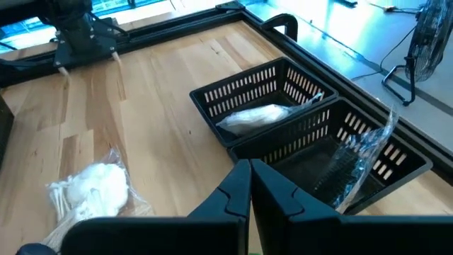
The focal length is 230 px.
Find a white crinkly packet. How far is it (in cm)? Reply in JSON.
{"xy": [254, 117], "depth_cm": 24.8}
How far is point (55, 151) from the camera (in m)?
0.325
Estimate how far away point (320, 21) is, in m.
2.389
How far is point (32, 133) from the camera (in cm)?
35.6
